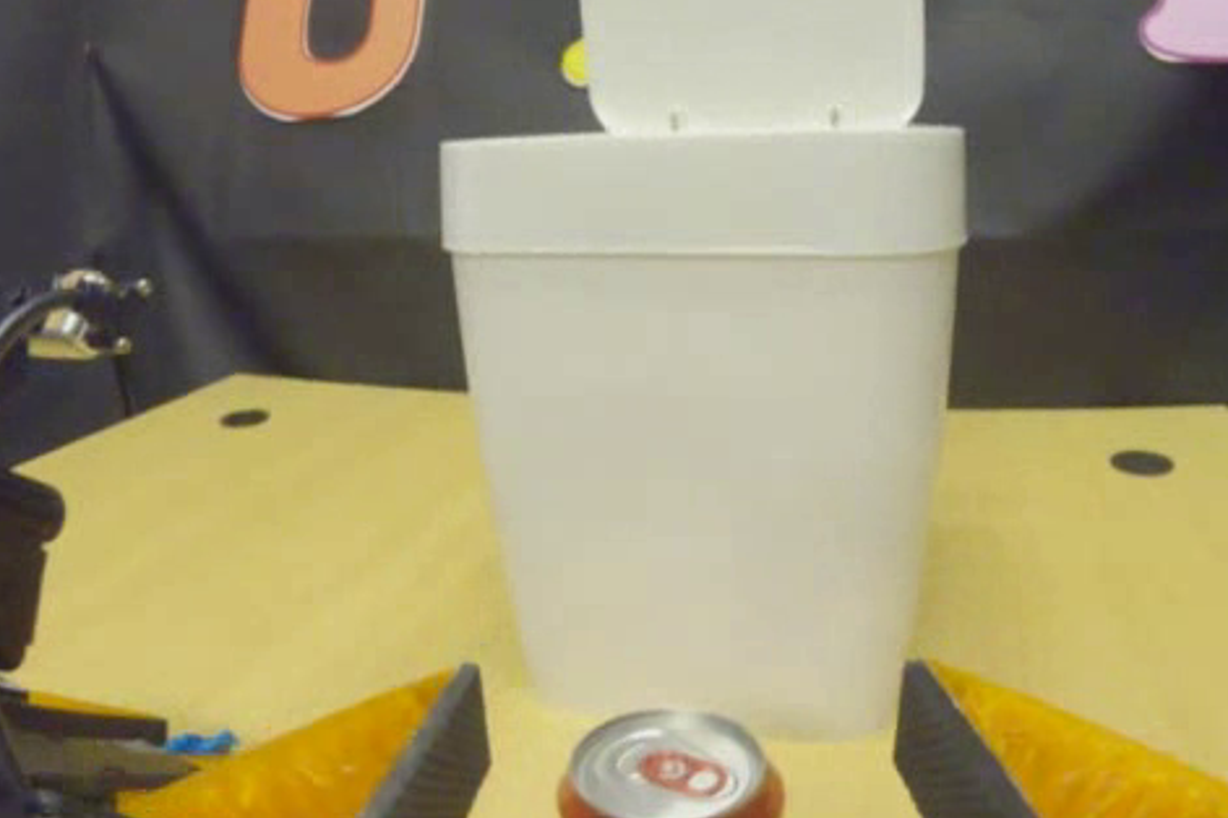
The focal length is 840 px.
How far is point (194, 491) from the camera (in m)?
0.599
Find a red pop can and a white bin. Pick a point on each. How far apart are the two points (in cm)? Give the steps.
Red pop can: pixel (671, 782), depth ≈ 19.4 cm
White bin: pixel (705, 256), depth ≈ 28.3 cm
Difference in the image plane ≈ 16.7 cm
Depth difference = 28.3 − 19.4 = 8.9 cm
Distance = √(difference in the image plane² + depth difference²) = √(16.7² + 8.9²) = 18.9 cm
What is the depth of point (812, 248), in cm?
27.5
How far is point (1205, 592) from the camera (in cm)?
41.2
